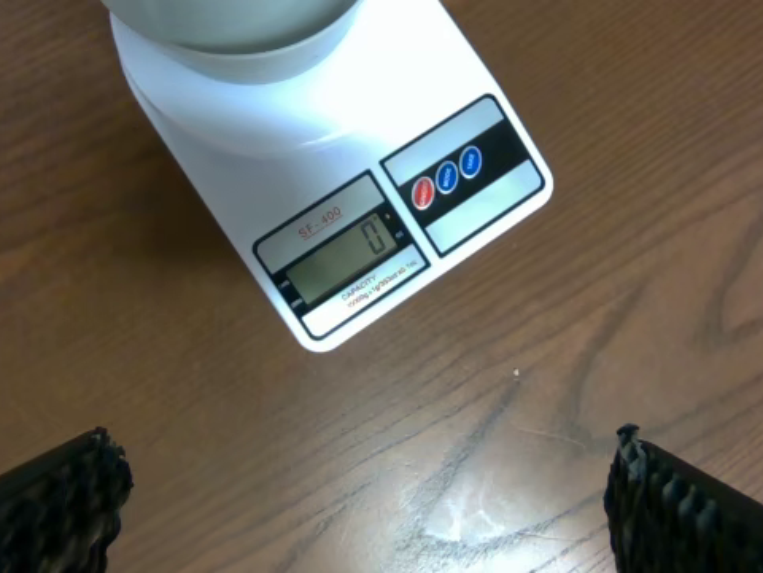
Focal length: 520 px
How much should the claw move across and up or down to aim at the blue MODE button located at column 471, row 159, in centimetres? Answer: 4.9 centimetres right, then 1.6 centimetres up
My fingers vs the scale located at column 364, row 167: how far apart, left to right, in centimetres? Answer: 0.3 centimetres left
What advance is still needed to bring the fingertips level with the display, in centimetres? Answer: 16.2 centimetres
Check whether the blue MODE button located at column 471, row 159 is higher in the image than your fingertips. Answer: yes
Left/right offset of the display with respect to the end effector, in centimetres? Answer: 0.3 centimetres left
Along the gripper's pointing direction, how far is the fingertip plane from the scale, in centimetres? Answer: 17.7 centimetres
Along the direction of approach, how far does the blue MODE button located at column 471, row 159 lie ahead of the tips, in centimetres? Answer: 18.6 centimetres
